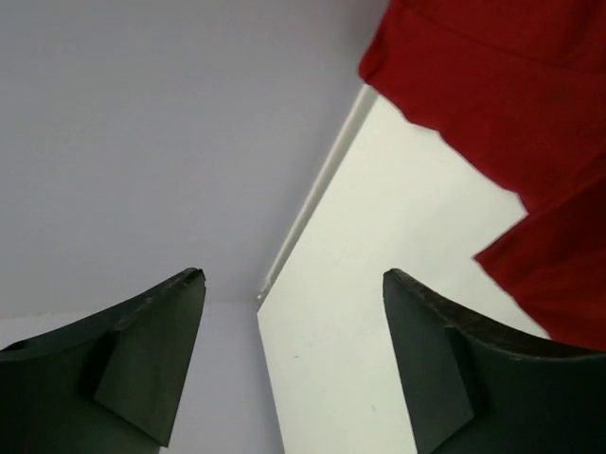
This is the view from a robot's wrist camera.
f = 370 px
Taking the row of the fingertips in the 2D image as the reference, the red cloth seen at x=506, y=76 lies above it.
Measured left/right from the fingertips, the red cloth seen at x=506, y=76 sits 0.130m to the right.
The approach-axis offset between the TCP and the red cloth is 0.135m.
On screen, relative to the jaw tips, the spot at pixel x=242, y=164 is higher.
